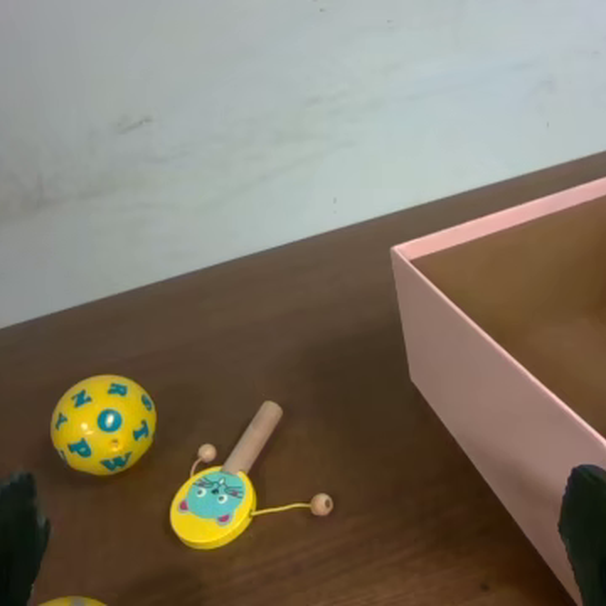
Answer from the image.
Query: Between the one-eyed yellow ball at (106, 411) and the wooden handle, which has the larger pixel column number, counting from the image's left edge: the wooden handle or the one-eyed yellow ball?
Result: The wooden handle.
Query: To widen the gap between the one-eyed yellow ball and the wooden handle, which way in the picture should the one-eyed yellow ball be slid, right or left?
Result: Left.
